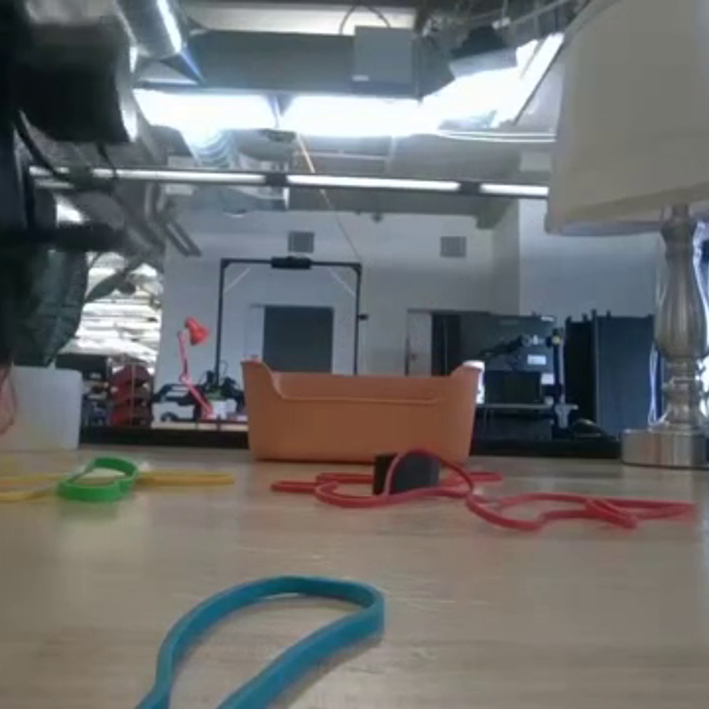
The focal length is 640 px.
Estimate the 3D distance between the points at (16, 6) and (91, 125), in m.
0.07
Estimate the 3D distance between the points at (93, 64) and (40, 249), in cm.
12.4
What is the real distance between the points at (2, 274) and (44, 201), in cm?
9.1
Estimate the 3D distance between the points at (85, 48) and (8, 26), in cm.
5.2
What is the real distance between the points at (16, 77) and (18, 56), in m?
0.01
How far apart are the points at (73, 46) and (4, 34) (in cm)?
5.2
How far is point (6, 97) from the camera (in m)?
0.41
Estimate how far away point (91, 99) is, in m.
0.40
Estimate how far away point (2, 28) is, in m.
0.40
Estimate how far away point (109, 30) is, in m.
0.41
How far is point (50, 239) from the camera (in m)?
0.40
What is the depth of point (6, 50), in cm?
39.5
